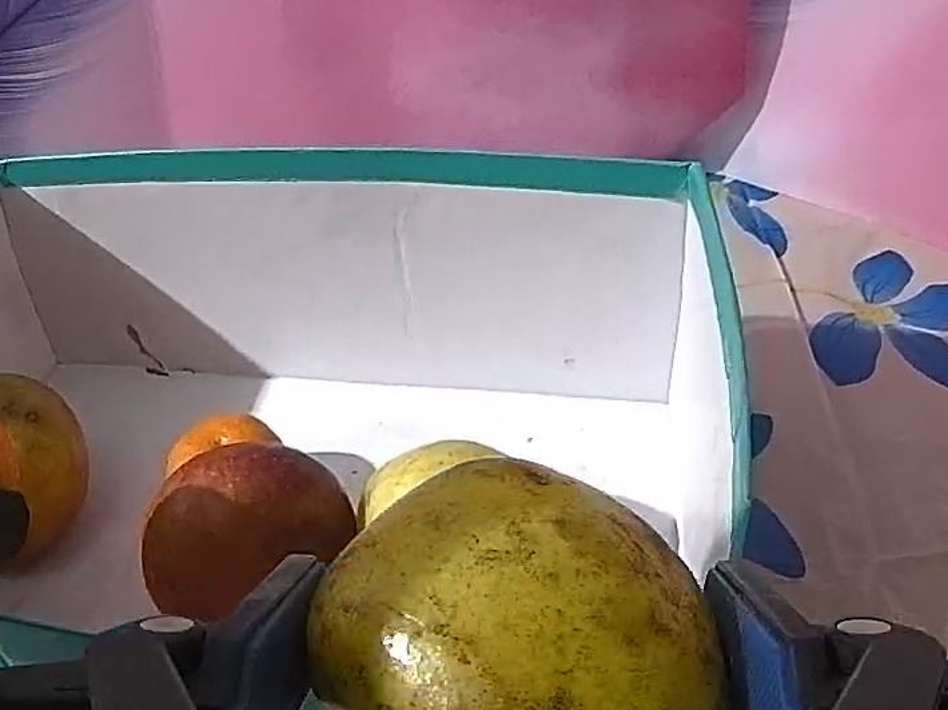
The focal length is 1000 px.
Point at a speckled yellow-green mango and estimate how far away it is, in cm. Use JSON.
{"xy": [509, 647], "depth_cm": 10.6}
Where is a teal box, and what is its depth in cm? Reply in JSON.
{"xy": [546, 310], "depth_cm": 37.2}
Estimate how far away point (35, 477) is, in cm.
31.1
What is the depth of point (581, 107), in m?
0.495
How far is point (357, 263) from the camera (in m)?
0.372
